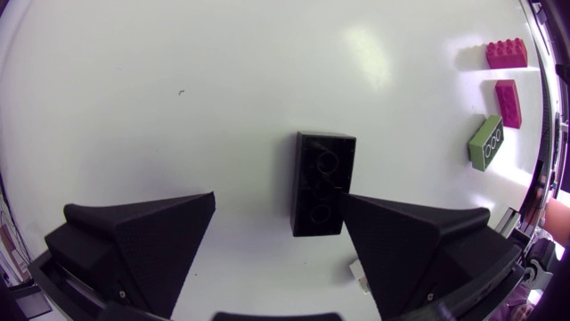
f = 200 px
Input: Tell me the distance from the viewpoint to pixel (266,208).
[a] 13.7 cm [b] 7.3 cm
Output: a
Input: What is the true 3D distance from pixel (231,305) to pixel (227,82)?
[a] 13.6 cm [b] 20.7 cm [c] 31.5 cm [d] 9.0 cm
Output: b
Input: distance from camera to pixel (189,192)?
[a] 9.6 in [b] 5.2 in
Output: b
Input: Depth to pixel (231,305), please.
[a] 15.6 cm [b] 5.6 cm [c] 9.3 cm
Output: a
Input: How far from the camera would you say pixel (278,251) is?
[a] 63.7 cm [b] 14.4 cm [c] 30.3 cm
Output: b
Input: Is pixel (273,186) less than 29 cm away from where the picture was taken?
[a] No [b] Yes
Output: b
